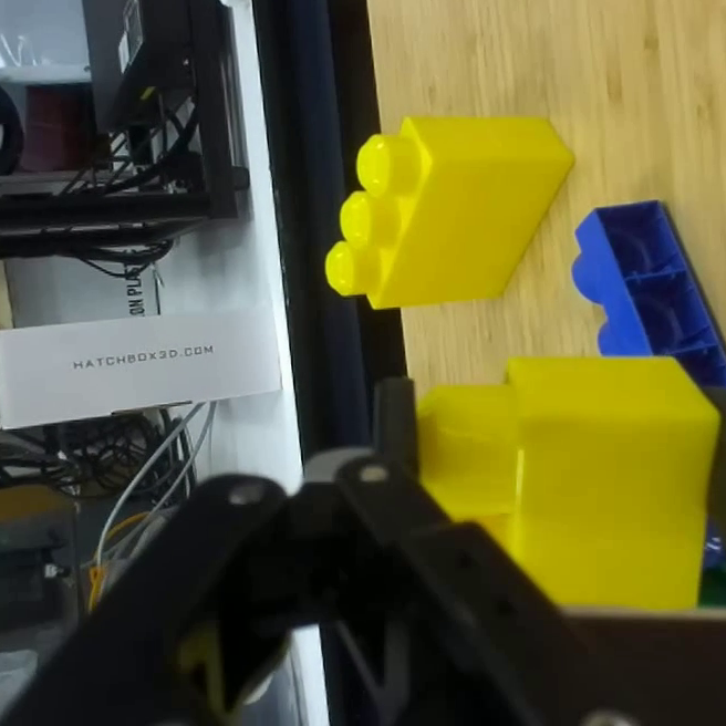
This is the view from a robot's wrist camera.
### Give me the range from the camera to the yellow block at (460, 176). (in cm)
About 36.6 cm from the camera.

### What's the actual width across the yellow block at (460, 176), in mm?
I'd say 103 mm.

